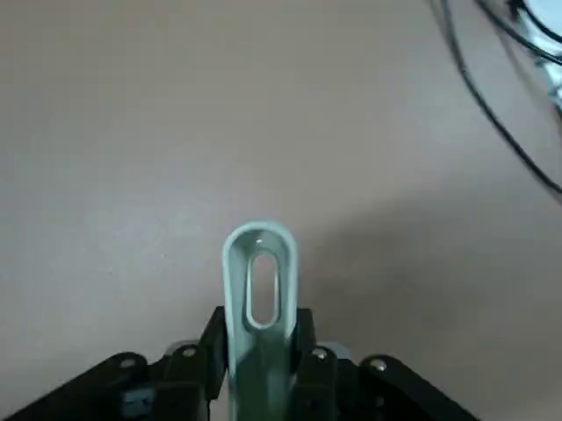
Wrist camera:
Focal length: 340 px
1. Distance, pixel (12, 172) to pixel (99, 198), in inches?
3.6in
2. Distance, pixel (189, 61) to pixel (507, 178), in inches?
13.9in
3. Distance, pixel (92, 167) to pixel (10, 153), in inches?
3.3in
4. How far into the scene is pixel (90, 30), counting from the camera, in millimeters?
352mm
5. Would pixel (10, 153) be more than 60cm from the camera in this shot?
no
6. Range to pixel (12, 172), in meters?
0.342m
